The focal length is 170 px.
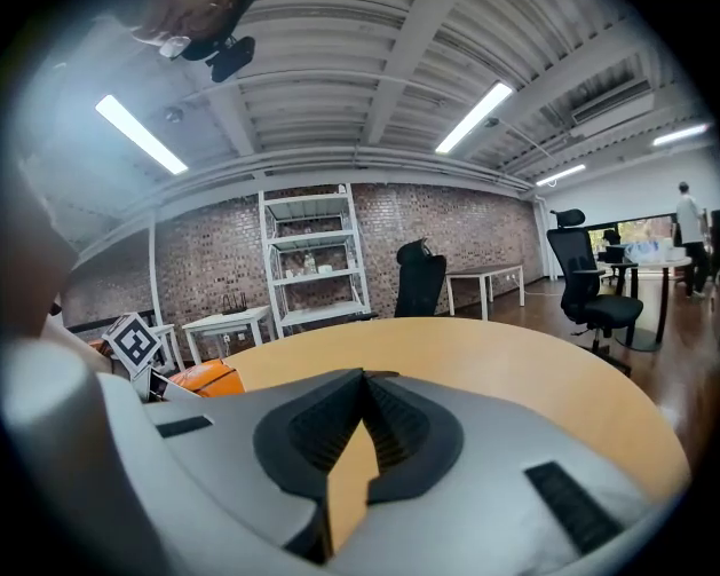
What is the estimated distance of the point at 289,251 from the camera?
7.132 feet

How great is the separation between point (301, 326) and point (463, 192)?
366.1 cm

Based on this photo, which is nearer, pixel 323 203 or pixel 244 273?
pixel 323 203

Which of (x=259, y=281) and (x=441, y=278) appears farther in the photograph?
(x=259, y=281)

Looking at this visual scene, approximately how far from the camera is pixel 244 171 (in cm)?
172.3

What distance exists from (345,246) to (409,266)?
1.39 meters

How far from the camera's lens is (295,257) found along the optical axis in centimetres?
220.0

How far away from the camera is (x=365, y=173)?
2357 mm

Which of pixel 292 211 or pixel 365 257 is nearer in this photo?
pixel 292 211

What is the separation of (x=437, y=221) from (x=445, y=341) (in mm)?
2784

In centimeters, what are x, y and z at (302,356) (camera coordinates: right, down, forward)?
(-17.6, 21.1, 50.1)

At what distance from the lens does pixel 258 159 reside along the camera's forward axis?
64.90 inches

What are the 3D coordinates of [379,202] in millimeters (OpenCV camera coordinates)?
(290, -1295, 2436)

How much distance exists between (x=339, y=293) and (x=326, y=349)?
5.937ft

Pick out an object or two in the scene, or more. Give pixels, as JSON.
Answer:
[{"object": "bag", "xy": [207, 378]}]

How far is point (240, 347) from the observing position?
197.1 cm

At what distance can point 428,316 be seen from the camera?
0.95m

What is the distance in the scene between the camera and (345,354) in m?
0.47
